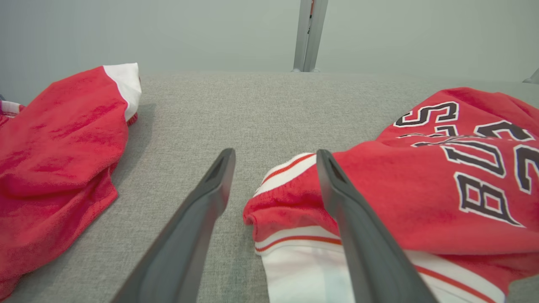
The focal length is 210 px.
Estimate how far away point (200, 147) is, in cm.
20.4
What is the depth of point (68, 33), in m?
0.53
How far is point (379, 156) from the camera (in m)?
0.13
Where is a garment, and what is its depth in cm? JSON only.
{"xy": [444, 177], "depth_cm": 12.5}
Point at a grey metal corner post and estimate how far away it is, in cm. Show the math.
Position in the image: (309, 30)
Edge pixels: (297, 34), (321, 36)
Size in the image = √((321 - 297)² + (36 - 34)²) = 24 px
True size ≈ 7.3 cm
Distance from the camera = focal length × true size / size in the image = 210 × 7.3 / 24 = 63.9 cm
